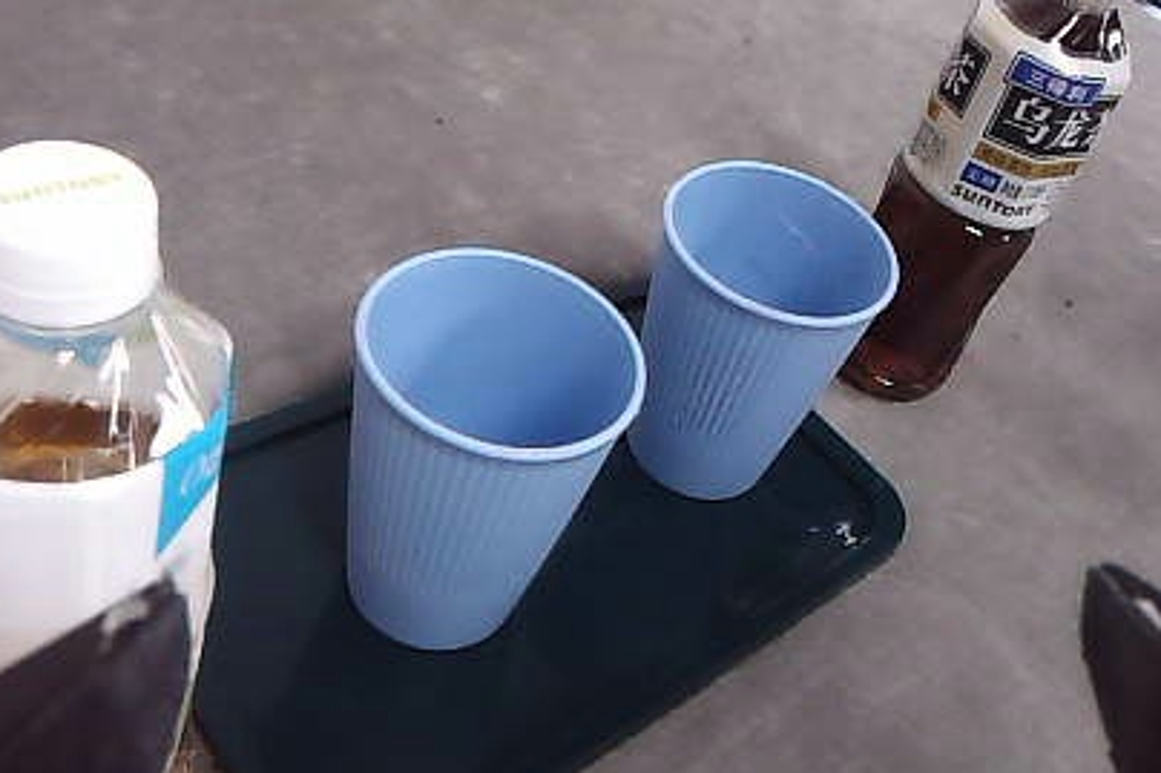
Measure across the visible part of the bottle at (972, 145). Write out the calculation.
Real size ≈ 5.9 cm
Edge pixels: (922, 119), (1059, 191)
Size in the image = √((1059 - 922)² + (191 - 119)²) = 155 px
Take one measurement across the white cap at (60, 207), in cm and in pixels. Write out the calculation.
Real size ≈ 3.2 cm
Edge pixels: (60, 142), (60, 326)
Size in the image = 326 - 142 = 184 px
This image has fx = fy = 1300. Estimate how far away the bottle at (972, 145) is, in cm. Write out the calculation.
Distance from the camera = focal length · real size / size in the image = 1300 · 5.9 / 155 = 49.5 cm
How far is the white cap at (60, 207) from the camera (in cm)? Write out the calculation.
Distance from the camera = focal length · real size / size in the image = 1300 · 3.2 / 184 = 22.6 cm
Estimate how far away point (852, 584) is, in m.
0.49
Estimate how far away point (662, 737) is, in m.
0.42
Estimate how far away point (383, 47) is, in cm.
67.4
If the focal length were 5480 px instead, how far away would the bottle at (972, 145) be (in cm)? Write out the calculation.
Distance from the camera = focal length · real size / size in the image = 5480 · 5.9 / 155 = 208.6 cm
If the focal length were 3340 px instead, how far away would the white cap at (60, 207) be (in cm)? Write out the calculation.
Distance from the camera = focal length · real size / size in the image = 3340 · 3.2 / 184 = 58.1 cm
